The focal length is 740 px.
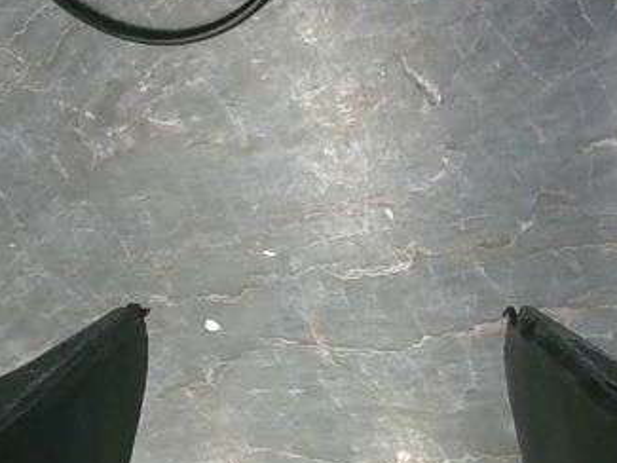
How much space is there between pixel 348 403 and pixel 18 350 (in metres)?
0.19

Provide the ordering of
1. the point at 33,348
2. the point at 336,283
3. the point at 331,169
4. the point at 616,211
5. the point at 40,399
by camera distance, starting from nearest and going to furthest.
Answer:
the point at 40,399 → the point at 616,211 → the point at 331,169 → the point at 336,283 → the point at 33,348

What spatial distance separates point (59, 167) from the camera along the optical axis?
34.7 cm

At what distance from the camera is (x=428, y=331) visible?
0.32 meters

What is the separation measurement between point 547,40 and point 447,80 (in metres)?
0.04

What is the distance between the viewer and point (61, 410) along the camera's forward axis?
0.339 feet

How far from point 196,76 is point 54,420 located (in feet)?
0.72

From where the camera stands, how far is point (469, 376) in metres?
0.32

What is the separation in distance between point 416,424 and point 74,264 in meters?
0.18

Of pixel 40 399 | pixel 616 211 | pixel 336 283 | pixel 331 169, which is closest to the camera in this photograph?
pixel 40 399

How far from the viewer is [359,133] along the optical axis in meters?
0.29

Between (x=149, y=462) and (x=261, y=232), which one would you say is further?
(x=149, y=462)

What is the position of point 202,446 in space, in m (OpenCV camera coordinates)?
(-0.057, 0.117, 0.401)

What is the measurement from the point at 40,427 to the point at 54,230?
0.29 metres

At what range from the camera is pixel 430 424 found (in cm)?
34.1

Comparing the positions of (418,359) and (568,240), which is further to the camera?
(418,359)

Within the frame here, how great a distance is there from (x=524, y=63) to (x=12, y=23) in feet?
0.70

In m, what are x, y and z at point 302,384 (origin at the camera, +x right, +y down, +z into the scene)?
(-0.003, 0.074, 0.356)

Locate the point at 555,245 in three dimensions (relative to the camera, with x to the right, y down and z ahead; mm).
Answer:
(95, 6, 282)

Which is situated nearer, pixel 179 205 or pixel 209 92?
pixel 209 92

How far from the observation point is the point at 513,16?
25.1 cm

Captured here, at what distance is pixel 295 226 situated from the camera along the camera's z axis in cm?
31.8

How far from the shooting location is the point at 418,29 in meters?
0.26
